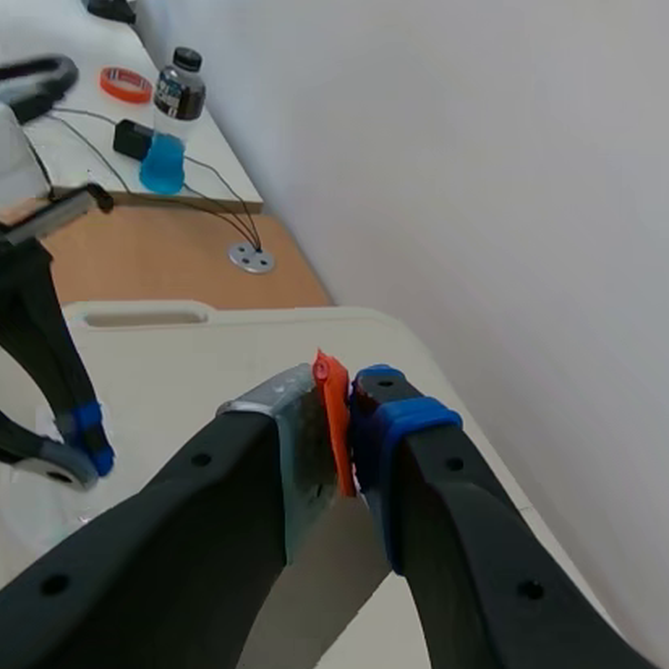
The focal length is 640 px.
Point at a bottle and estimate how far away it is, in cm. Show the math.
Position in the image: (180, 91)
Endpoints: (155, 192), (191, 49)
Size in pixels = √((191 - 155)² + (192 - 49)²) = 147 px
Actual size ≈ 22.7 cm
Depth = focal length × actual size / size in pixels = 640 × 22.7 / 147 = 98.8 cm
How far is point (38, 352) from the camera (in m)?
0.233
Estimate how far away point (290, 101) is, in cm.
105.3
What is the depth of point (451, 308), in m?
0.831
